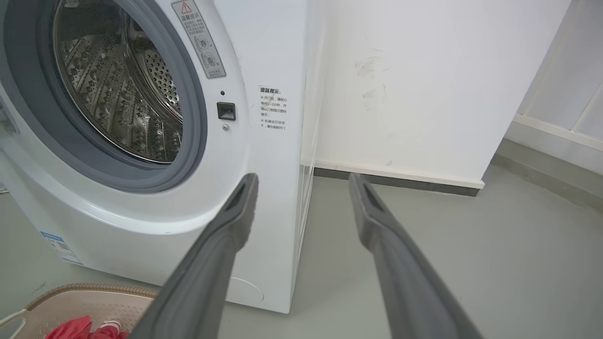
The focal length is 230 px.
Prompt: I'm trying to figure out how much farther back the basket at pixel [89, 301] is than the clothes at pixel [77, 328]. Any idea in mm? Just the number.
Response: 56

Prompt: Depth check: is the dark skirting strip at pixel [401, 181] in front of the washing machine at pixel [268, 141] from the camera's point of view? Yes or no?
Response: no

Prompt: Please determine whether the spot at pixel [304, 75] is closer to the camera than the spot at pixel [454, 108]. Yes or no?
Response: yes

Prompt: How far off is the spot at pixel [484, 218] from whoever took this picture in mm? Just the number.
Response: 846

